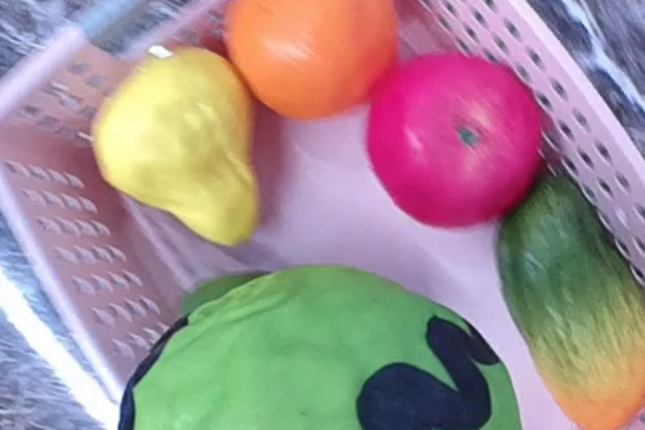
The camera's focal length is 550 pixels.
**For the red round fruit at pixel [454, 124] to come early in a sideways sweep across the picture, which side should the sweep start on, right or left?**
Right

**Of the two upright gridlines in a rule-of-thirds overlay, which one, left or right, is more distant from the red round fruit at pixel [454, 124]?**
Left

